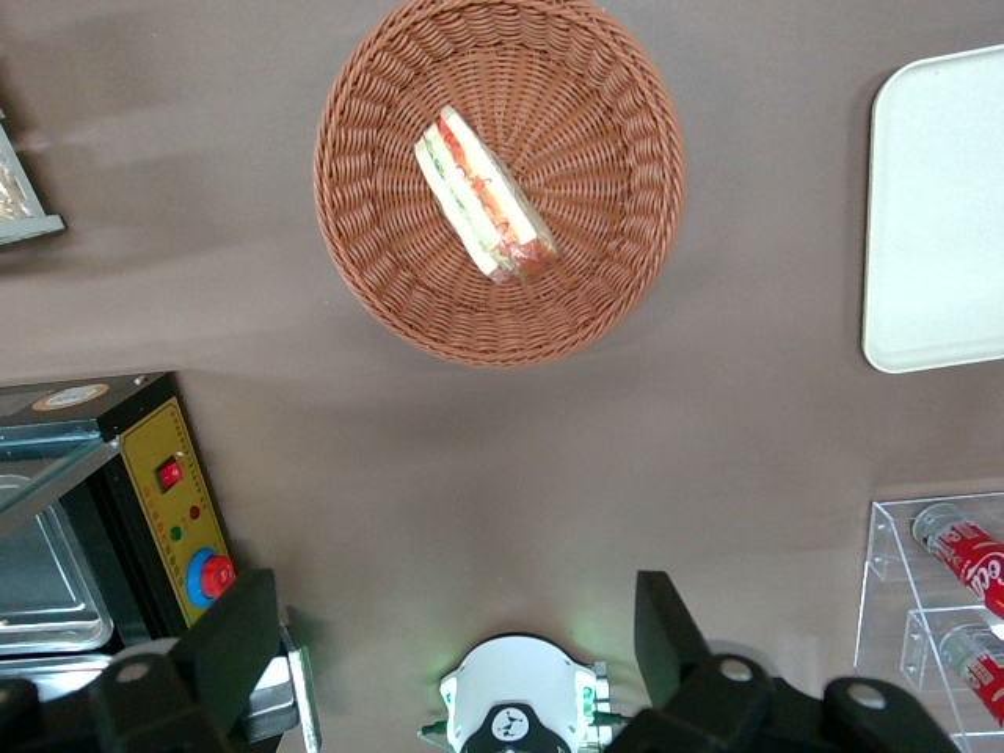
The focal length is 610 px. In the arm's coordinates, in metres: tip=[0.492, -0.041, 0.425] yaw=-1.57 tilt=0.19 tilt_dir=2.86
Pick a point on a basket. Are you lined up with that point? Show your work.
Basket: at (499, 322)
Spot straight below the gripper: (514, 287)
Error right in the picture ≈ -0.013 m
Error up in the picture ≈ -0.030 m
Picture right, in the arm's axes = (cos(yaw), sin(yaw)) = (cos(-1.57), sin(-1.57)) = (0.001, -1.000)
Picture up, in the arm's axes = (-sin(yaw), cos(yaw)) = (1.000, 0.001)
Move = error right · picture right + error up · picture up = -0.013 · (0.001, -1.000) + (-0.030) · (1.000, 0.001) = (-0.030, 0.013) m
New position = tip + move = (0.492, -0.041) + (-0.030, 0.013) = (0.462, -0.028) m
Distance to move = √((-0.030)² + 0.013²) = 0.033 m
Lined up (within 0.02 m)? 0.033 ≥ 0.02, so no
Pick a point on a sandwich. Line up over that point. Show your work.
Sandwich: at (482, 196)
Spot straight below the gripper: (514, 287)
Error right in the picture ≈ -0.020 m
Error up in the picture ≈ 0.084 m
Picture right, in the arm's axes = (cos(yaw), sin(yaw)) = (cos(-1.57), sin(-1.57)) = (0.001, -1.000)
Picture up, in the arm's axes = (-sin(yaw), cos(yaw)) = (1.000, 0.001)
Move = error right · picture right + error up · picture up = -0.020 · (0.001, -1.000) + 0.084 · (1.000, 0.001) = (0.084, 0.020) m
New position = tip + move = (0.492, -0.041) + (0.084, 0.020) = (0.576, -0.021) m
Distance to move = √(0.084² + 0.020²) = 0.086 m
Lined up before moving (within 0.02 m)? 0.086 ≥ 0.02, so no
